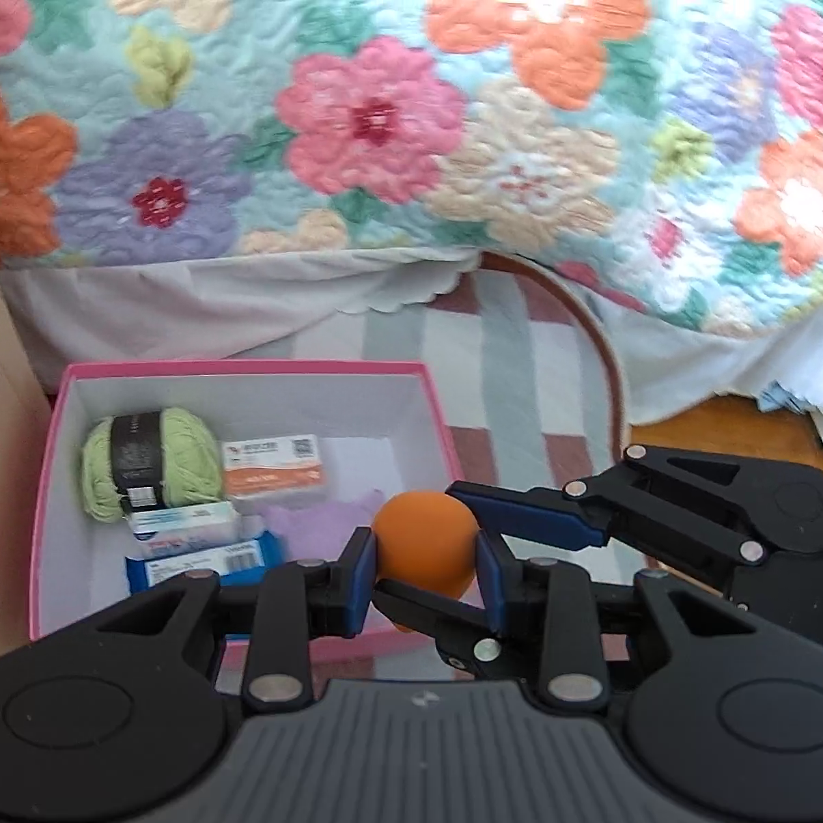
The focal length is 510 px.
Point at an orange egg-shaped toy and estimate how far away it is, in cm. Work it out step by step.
Location: (426, 531)
Opposite edges: (412, 585), (439, 491)
Size in the image = √((439 − 412)² + (585 − 491)²) = 98 px
True size ≈ 3.0 cm
Depth = focal length × true size / size in the image = 510 × 3.0 / 98 = 15.6 cm
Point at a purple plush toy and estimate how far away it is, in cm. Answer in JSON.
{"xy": [316, 531], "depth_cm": 37.1}
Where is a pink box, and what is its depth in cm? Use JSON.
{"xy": [373, 414], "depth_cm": 44.5}
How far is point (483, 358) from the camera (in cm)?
55.8
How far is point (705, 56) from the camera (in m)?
0.280
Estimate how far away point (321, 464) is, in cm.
44.7
